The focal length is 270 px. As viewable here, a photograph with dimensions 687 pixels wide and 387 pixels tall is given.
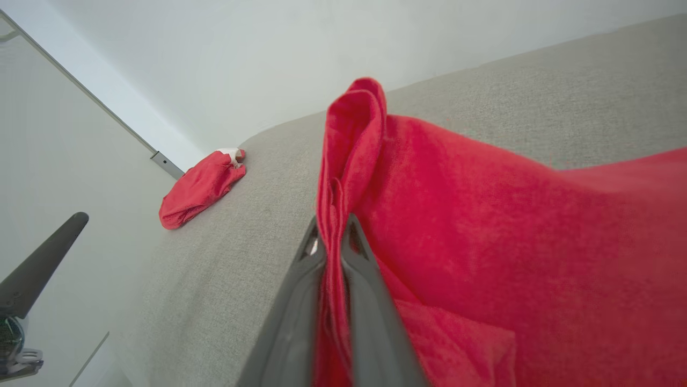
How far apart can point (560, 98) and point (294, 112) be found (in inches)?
24.88

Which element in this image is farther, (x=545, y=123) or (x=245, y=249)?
(x=245, y=249)

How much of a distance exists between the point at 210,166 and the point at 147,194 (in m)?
0.799

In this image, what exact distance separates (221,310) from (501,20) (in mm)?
567

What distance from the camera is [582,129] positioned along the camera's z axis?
18.0cm

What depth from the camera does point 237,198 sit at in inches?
15.05

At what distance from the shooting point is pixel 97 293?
2.943ft

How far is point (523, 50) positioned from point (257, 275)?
530 millimetres

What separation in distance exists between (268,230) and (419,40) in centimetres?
44.1

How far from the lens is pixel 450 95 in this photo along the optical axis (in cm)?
29.8

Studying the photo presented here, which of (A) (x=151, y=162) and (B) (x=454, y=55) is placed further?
(A) (x=151, y=162)

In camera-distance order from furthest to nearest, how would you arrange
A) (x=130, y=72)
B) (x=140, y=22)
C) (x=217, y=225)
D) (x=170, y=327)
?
(x=130, y=72), (x=140, y=22), (x=217, y=225), (x=170, y=327)

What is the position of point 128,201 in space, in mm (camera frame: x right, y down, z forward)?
(-800, 36, 965)

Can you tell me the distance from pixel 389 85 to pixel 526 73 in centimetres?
34.0

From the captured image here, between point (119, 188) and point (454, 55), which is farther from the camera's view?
point (119, 188)

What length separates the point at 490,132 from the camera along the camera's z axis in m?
0.221

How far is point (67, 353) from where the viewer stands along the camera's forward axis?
2.733 feet

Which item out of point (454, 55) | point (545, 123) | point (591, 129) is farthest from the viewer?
point (454, 55)

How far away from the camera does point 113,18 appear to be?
737 millimetres

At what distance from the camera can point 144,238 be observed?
39.60 inches

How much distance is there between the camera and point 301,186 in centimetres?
30.6

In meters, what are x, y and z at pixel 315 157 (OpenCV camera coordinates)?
(-0.035, -0.045, 0.341)

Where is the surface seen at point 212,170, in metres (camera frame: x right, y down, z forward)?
(-0.208, -0.035, 0.419)
